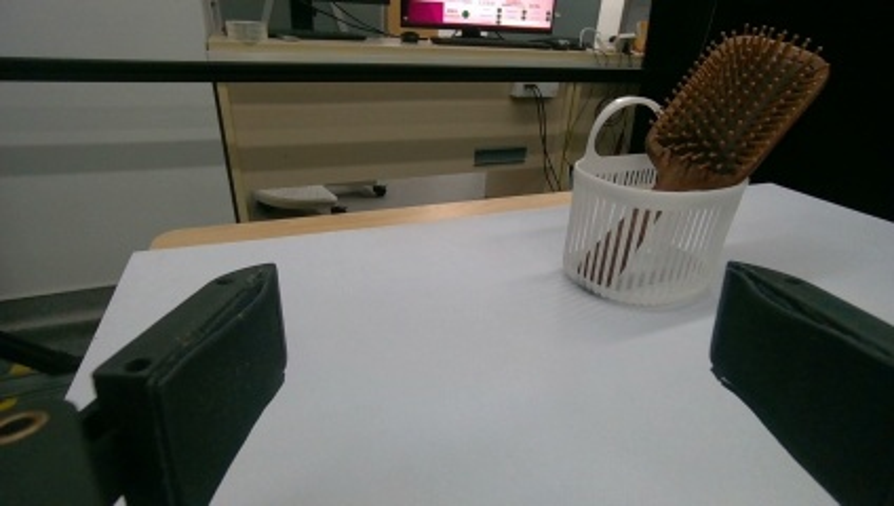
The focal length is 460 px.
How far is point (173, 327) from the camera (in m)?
0.07
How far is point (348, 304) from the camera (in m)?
0.34
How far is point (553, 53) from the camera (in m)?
1.43
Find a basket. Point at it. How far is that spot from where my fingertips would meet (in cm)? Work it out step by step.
Where the fingertips would meet: pixel (486, 283), depth ≈ 11.4 cm
Basket: pixel (646, 237), depth ≈ 32.9 cm
Forward = object depth − fingertip depth = 32.9 − 11.4 = 21.5 cm
Right of the fingertips ≈ 13.3 cm
Down from the fingertips ≈ -1.9 cm
Straight-line distance = √(forward² + right² + down²) = √(21.5² + 13.3² + (-1.9)²) = 25.4 cm
